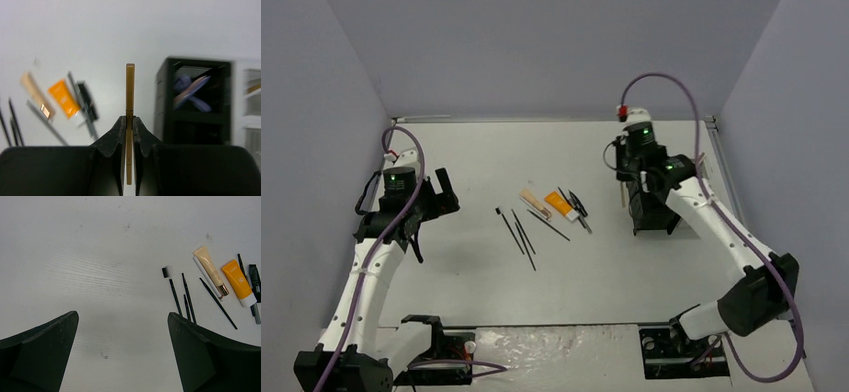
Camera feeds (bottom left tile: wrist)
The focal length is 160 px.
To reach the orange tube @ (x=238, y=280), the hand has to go right.
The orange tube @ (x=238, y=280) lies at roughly 36.8 centimetres from the camera.
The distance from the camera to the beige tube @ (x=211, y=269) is 35.8 centimetres.
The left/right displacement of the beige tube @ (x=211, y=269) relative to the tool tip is 19.1 centimetres right.
